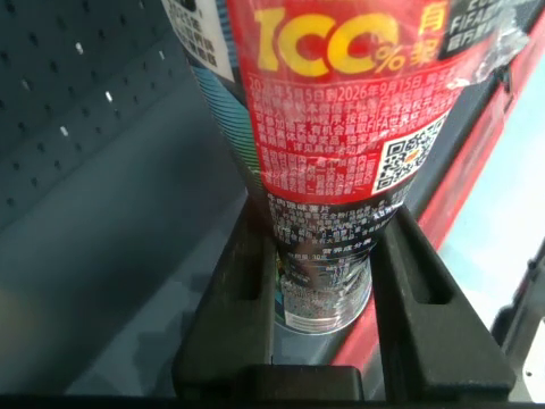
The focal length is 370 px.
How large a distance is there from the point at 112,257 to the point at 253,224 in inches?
9.63

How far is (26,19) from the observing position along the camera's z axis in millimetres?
280

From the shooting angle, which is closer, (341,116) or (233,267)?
(341,116)

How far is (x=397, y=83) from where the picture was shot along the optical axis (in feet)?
0.162

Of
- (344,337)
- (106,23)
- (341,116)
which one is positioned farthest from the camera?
(106,23)

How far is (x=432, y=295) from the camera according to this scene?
8.0cm

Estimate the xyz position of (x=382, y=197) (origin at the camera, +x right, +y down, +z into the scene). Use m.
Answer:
(0.021, -0.001, 0.070)

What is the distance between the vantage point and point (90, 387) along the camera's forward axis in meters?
0.247

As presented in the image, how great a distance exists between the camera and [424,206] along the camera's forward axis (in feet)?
1.016

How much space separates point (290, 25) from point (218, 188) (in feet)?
0.950

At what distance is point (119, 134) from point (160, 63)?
0.085 m

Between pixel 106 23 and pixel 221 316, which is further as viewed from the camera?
pixel 106 23

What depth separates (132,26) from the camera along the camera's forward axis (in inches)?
13.74

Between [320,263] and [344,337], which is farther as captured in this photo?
[344,337]

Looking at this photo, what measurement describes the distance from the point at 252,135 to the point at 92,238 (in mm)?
295

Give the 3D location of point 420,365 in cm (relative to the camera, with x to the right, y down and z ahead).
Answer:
(2.7, 2.9, 6.5)

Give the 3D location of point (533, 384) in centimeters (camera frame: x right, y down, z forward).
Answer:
(25.0, 17.3, 34.2)

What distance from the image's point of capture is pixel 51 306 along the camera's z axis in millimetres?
284

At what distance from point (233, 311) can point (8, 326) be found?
282 millimetres

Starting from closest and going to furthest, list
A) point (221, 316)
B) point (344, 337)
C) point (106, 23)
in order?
point (221, 316) < point (344, 337) < point (106, 23)

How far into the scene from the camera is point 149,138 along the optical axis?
37.1cm

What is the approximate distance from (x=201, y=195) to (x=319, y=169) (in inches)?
10.80

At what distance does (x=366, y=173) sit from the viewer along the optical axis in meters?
0.062
